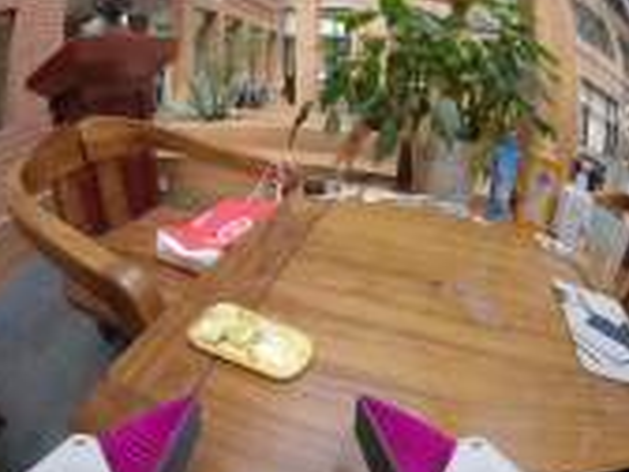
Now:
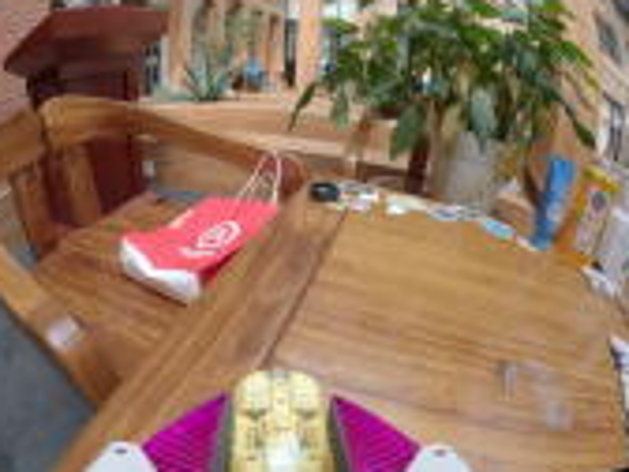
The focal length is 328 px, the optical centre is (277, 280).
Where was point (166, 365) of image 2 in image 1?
[212, 282]
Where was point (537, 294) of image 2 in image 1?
[479, 249]
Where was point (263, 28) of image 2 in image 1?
[263, 45]
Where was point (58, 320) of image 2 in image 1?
[127, 270]
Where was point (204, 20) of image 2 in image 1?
[204, 39]
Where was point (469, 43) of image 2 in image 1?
[438, 59]
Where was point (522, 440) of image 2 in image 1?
[452, 326]
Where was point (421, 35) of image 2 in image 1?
[397, 56]
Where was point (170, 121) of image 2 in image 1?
[186, 138]
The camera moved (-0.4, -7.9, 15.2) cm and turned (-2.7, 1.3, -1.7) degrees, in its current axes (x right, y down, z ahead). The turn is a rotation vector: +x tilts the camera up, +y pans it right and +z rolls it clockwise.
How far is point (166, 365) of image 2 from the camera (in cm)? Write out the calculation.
Same point in image 1: (212, 282)
Lens distortion: too large to triangulate
Depth: about 22.2 cm
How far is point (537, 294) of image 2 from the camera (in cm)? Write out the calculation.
Same point in image 1: (479, 249)
Lens distortion: too large to triangulate
Depth: about 31.1 cm
